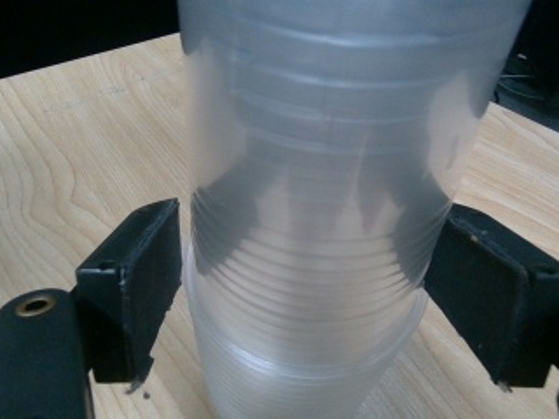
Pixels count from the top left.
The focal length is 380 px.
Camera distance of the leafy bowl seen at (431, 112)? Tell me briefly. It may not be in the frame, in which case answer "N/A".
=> N/A
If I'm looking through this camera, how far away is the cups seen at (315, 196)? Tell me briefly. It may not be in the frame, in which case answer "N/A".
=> The depth is 5.7 cm.
